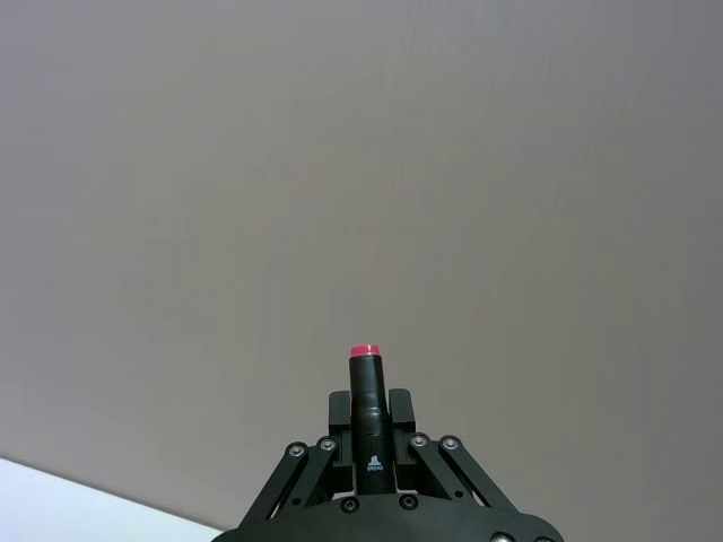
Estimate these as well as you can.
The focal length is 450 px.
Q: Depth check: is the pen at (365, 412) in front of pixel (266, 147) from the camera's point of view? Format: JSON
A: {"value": true}
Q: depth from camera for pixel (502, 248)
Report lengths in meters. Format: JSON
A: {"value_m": 0.245}
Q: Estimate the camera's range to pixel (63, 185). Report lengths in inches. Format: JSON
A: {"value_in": 12.1}
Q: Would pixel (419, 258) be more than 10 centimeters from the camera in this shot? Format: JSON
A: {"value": true}
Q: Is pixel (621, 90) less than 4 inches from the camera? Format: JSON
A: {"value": false}
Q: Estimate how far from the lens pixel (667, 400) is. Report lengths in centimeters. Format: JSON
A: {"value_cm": 24.0}
